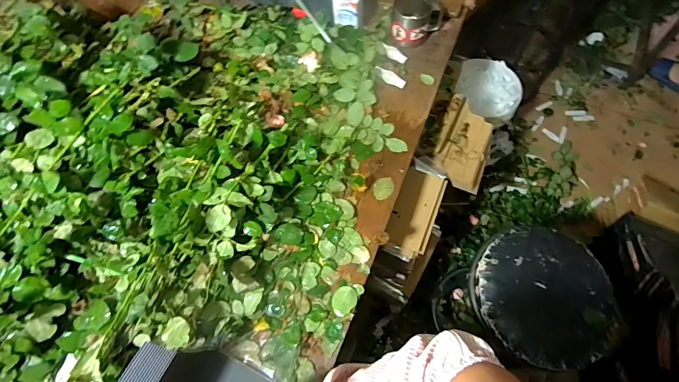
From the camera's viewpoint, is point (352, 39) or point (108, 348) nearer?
point (108, 348)

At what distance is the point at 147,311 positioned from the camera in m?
0.61

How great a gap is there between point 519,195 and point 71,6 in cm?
163.9

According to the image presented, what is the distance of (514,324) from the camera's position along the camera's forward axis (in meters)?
0.72

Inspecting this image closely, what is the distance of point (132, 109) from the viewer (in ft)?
2.35

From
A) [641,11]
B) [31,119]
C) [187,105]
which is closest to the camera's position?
[31,119]

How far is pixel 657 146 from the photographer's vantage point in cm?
161.2

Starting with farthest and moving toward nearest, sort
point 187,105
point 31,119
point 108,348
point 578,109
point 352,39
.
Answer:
point 578,109 > point 352,39 > point 187,105 > point 31,119 > point 108,348

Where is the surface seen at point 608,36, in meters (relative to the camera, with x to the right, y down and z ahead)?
(1.404, -0.809, 1.805)

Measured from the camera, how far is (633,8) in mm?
1932

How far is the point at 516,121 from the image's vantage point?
5.516 feet

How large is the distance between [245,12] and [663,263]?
61.24 inches

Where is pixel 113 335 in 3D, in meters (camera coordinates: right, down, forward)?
(-0.353, 0.227, 0.588)

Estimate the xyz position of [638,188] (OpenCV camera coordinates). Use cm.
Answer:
(110.7, -1.1, 129.0)

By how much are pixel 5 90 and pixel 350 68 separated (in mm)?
675

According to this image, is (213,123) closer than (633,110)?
Yes

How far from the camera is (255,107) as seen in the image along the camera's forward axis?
2.601 feet

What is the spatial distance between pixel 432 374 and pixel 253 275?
413mm

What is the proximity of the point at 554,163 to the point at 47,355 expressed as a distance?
178.9 cm

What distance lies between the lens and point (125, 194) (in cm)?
67.4

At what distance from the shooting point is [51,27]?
0.74 meters

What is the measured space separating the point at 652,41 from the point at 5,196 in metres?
2.67

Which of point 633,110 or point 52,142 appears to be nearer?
point 52,142
